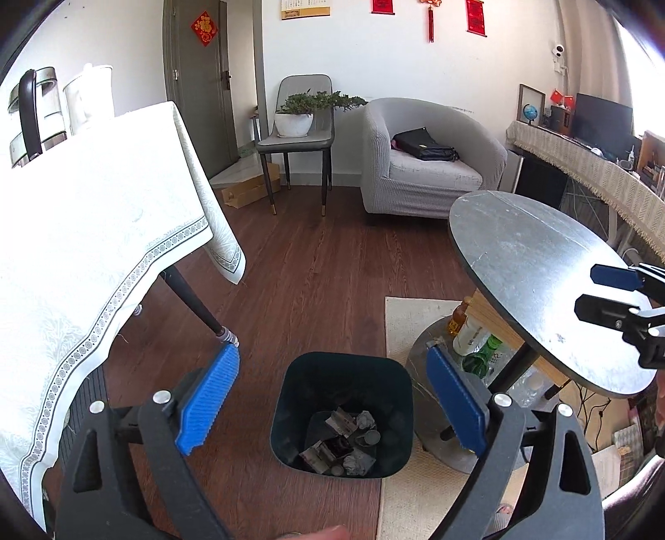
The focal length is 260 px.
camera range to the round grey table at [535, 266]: 256 millimeters
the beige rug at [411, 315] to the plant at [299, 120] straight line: 1125 millimeters
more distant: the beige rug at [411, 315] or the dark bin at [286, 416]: the beige rug
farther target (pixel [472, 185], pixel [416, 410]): pixel [472, 185]
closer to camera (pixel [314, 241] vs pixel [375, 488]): pixel [375, 488]
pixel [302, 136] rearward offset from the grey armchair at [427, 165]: 216 millimeters
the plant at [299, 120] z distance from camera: 1189 millimeters
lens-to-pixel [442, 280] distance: 1003 millimeters
